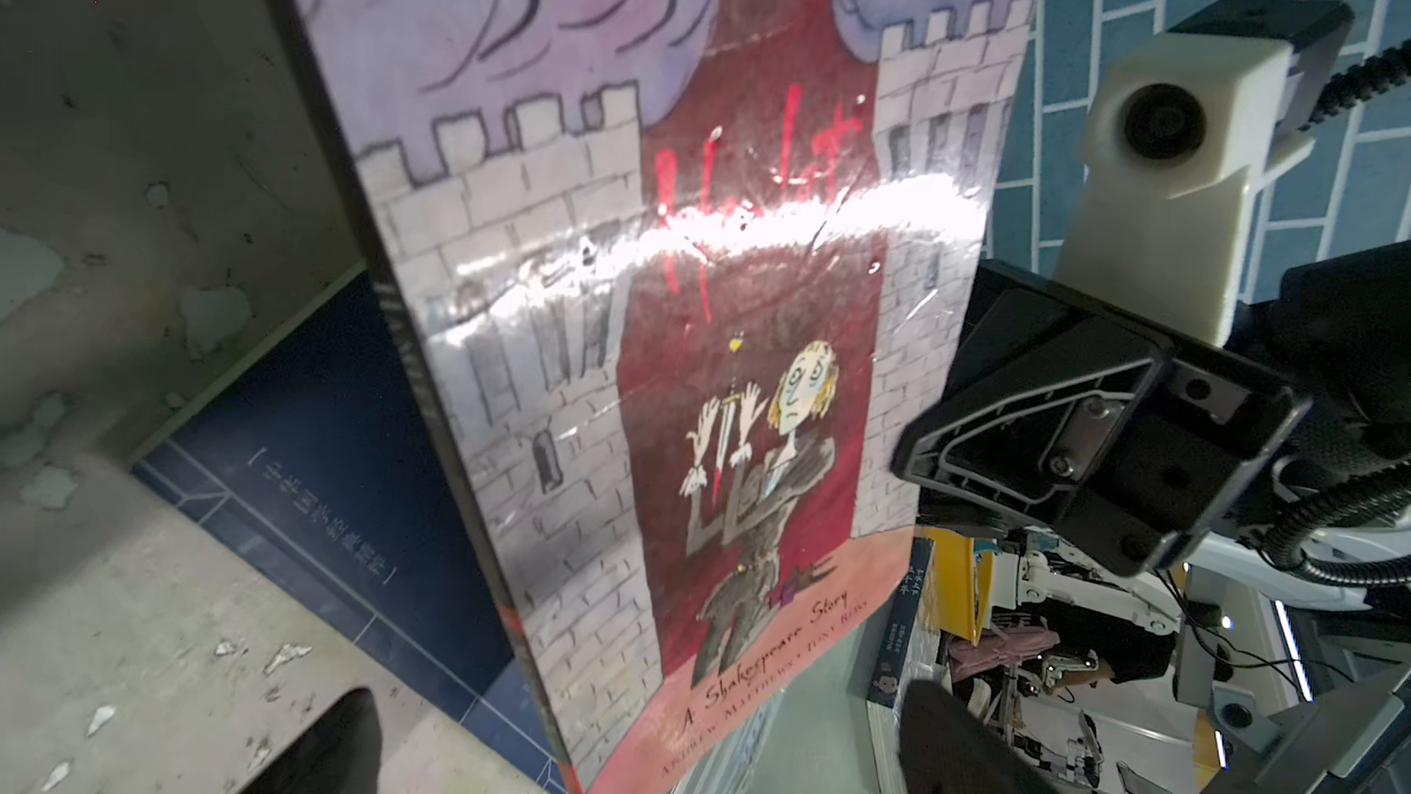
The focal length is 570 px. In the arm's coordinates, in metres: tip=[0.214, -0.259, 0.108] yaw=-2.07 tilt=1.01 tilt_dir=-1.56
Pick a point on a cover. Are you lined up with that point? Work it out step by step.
Cover: at (656, 56)
Where the gripper would land, going straight down: (548, 674)
Offset right in the image ~ -0.015 m, ignoring height (the point only appears right of the landing spot because of the viewpoint)
Offset up in the image ~ 0.089 m
Image right, in the arm's axes = (cos(yaw), sin(yaw)) = (cos(-2.07), sin(-2.07)) = (-0.479, -0.878)
Image up, in the arm's axes = (-sin(yaw), cos(yaw)) = (0.878, -0.479)
Move = offset right * image right + offset up * image up = -0.015 * (-0.479, -0.878) + 0.089 * (0.878, -0.479) = (0.085, -0.029) m
New position = tip + move = (0.214, -0.259) + (0.085, -0.029) = (0.299, -0.288) m
Distance to move = sqrt(0.085**2 + (-0.029)**2) = 0.090 m
Lined up (within 0.02 m)? 0.090 >= 0.02, so no
